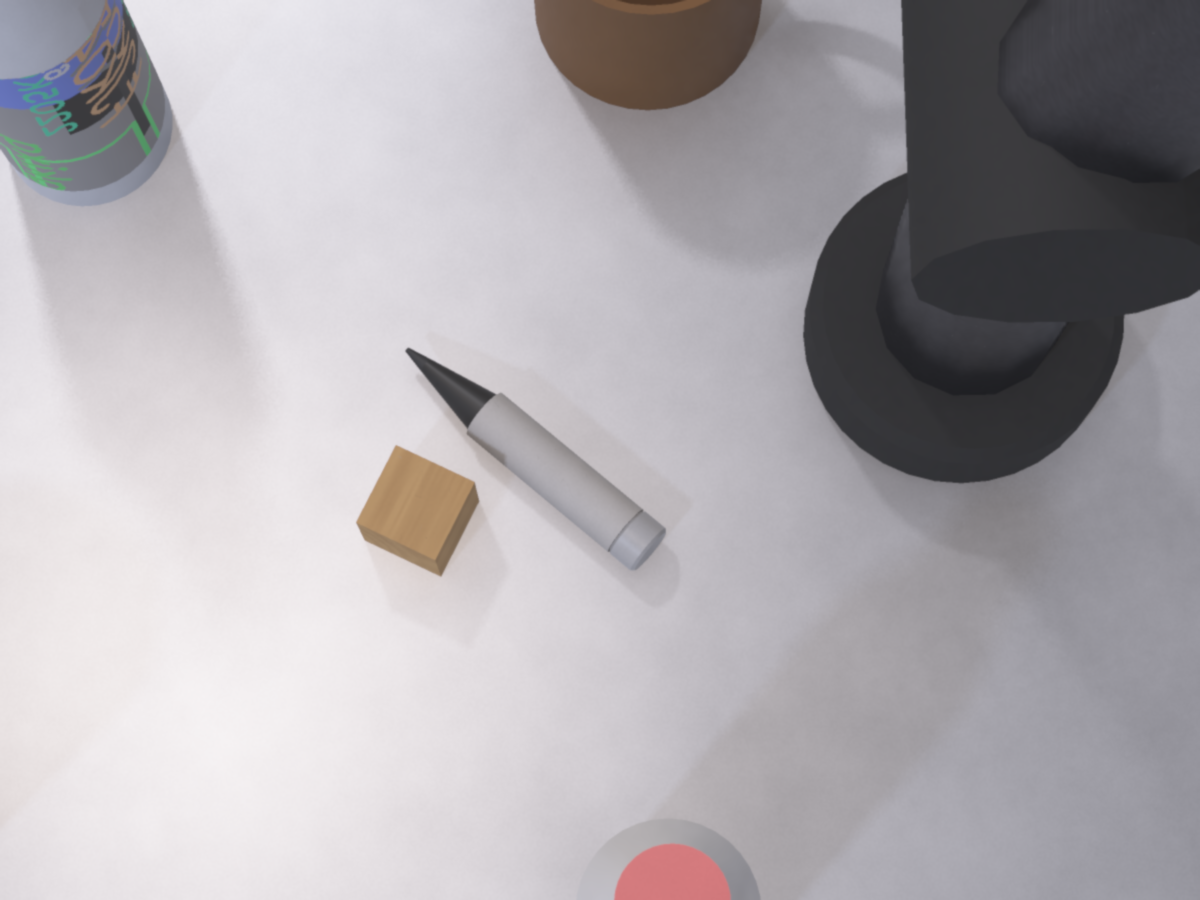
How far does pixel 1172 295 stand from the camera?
62.9cm

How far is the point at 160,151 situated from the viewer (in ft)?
2.705

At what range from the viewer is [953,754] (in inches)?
30.72

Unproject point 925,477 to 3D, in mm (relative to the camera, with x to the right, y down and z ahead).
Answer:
(107, 9, 796)

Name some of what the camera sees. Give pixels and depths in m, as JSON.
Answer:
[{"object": "marker", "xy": [547, 466], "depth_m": 0.786}]

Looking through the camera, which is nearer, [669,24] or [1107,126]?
[1107,126]

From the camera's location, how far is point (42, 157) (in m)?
0.782

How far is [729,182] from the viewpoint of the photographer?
0.827m

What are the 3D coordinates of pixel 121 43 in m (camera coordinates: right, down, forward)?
(-0.148, -0.125, 0.750)

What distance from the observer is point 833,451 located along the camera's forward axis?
2.640ft

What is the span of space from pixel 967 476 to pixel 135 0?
13.00 inches

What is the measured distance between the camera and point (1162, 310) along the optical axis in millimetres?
816

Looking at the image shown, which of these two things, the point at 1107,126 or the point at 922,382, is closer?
the point at 1107,126

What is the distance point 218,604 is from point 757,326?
201 millimetres

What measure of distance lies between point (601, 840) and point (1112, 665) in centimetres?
17.5

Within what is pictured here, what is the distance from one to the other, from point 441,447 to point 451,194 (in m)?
0.089

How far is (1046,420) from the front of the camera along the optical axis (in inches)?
30.34

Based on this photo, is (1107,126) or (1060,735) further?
(1060,735)
